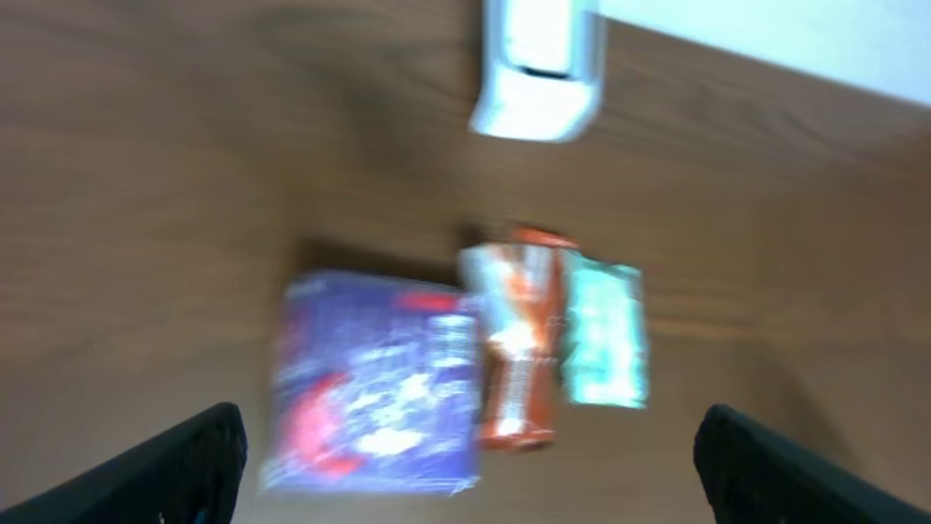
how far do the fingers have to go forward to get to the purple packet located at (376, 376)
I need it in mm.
approx. 152 millimetres

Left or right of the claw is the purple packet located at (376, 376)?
left

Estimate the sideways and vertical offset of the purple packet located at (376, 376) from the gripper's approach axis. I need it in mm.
left: 55 millimetres; down: 112 millimetres

